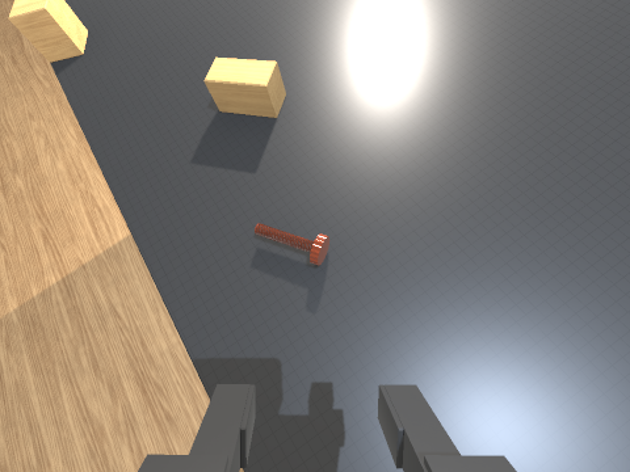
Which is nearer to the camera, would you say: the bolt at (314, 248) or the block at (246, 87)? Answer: The bolt
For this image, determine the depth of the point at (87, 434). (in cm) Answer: About 101.2cm
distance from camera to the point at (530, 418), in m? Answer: About 0.286m
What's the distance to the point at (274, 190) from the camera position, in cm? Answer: About 40.1cm
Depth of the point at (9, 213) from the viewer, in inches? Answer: About 54.5in
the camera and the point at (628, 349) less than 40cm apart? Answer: Yes
